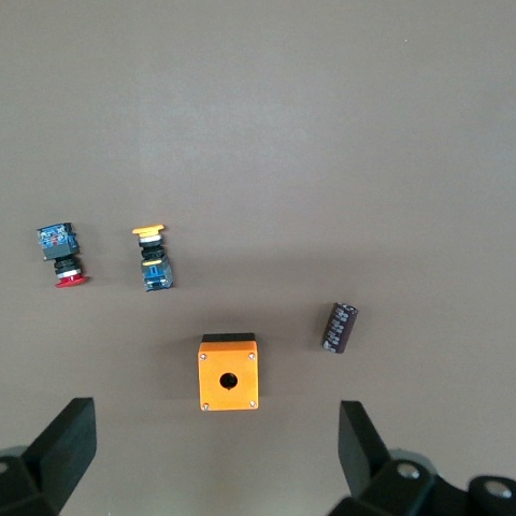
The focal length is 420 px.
Looking through the camera, the orange box @ 227,374 is about 52 cm away.
